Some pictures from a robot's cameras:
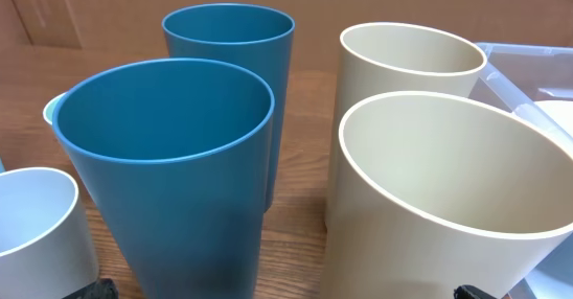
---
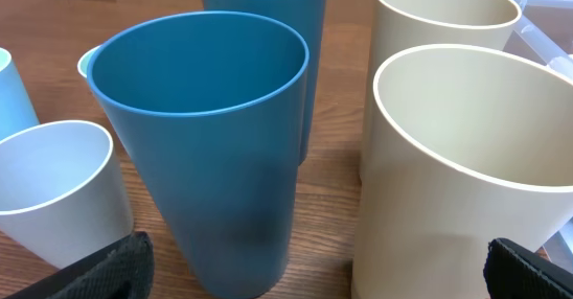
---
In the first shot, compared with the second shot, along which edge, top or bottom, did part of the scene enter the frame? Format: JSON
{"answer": "top"}
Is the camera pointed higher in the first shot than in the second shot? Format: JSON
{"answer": "yes"}
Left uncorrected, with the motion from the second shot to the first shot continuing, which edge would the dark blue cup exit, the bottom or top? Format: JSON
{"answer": "bottom"}
